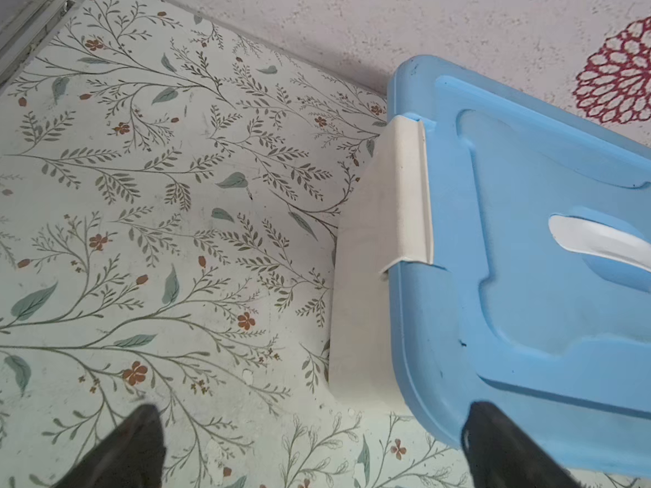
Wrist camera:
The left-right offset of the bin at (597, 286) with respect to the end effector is 174 mm right.
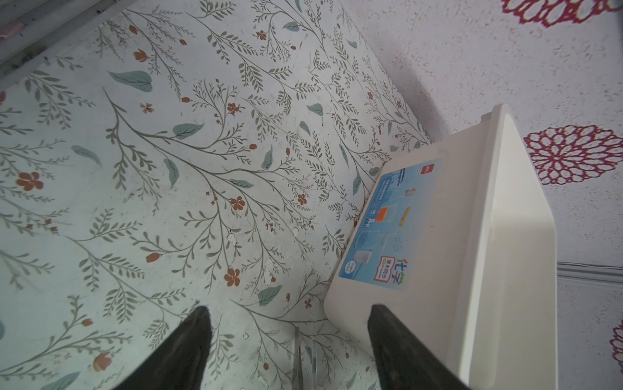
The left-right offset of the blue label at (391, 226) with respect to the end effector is 129 mm right.
